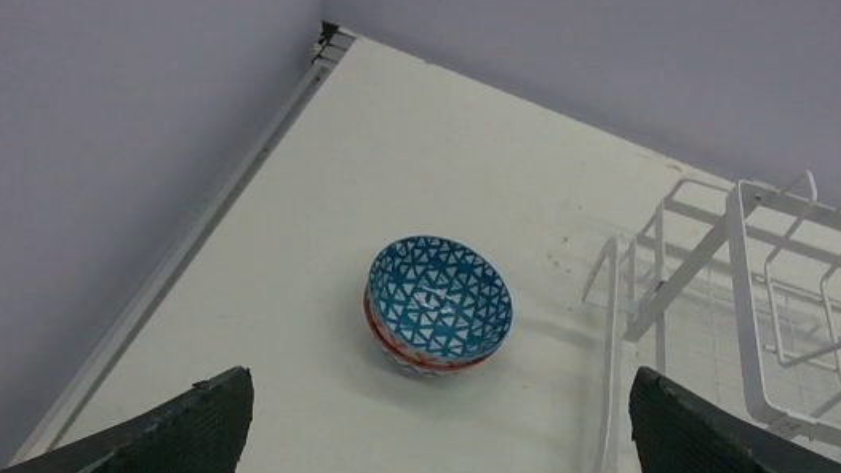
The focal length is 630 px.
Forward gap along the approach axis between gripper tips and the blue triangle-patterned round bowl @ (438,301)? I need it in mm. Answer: 277 mm
